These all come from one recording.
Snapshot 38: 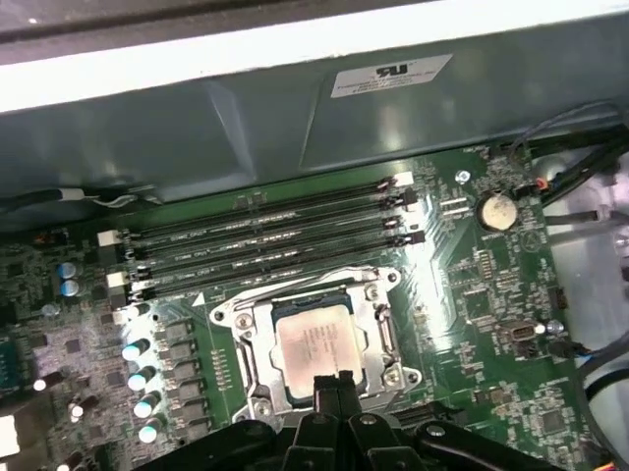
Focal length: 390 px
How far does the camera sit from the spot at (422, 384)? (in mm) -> 213 millimetres
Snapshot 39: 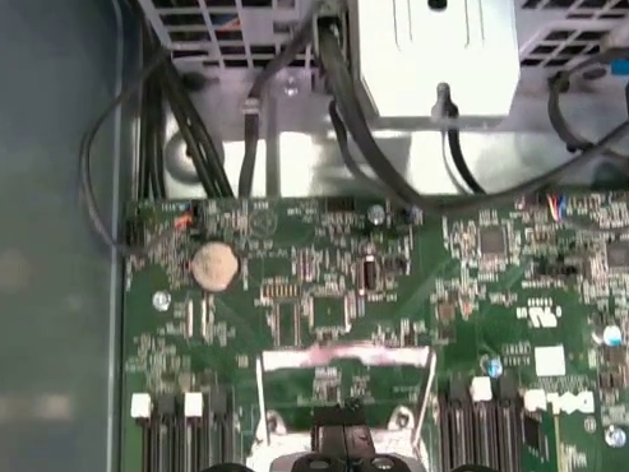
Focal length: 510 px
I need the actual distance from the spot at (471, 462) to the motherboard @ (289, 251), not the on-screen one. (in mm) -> 117 millimetres
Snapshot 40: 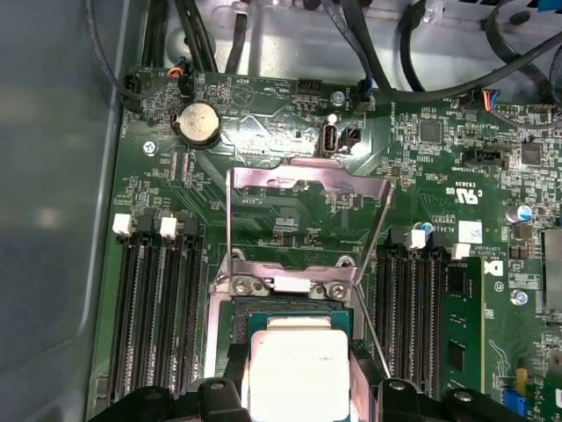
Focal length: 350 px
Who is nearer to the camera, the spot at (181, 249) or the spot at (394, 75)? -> the spot at (181, 249)
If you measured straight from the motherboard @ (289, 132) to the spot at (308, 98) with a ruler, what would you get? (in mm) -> 22 millimetres
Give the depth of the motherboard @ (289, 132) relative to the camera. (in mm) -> 182 millimetres
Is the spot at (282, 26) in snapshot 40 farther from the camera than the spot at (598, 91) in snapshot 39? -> no
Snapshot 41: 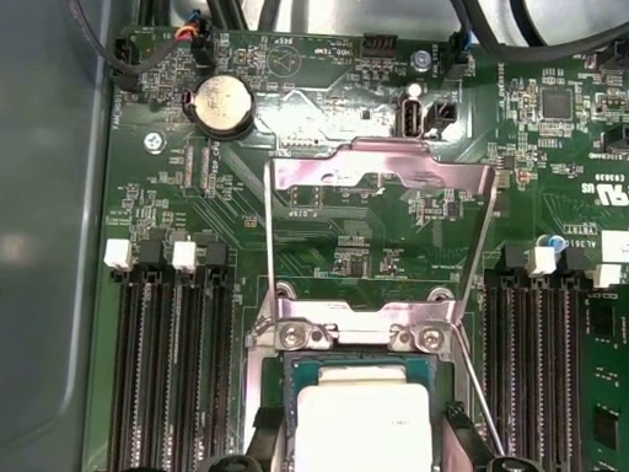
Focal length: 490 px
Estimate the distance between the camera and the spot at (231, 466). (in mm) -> 105 millimetres
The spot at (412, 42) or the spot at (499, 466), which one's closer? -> the spot at (499, 466)
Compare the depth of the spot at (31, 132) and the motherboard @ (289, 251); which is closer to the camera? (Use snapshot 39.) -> the spot at (31, 132)
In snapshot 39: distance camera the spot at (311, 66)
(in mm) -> 237 millimetres
